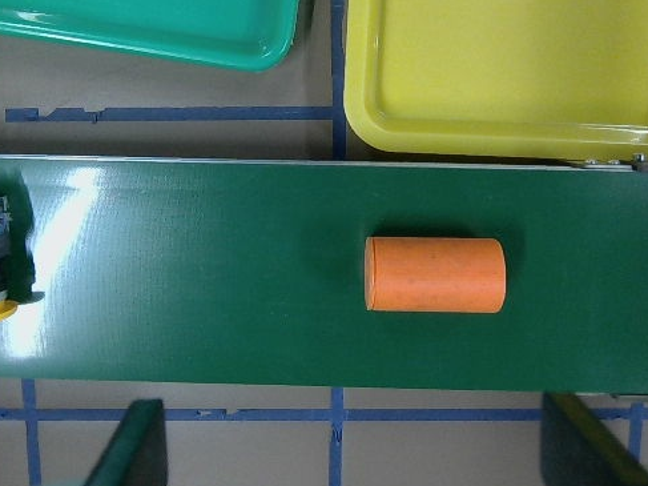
Q1. How far apart are the fingertips and the orange cylinder, in centimetres? Use a full sentence.
A1. The Euclidean distance from the gripper fingertips to the orange cylinder is 22.0 centimeters.

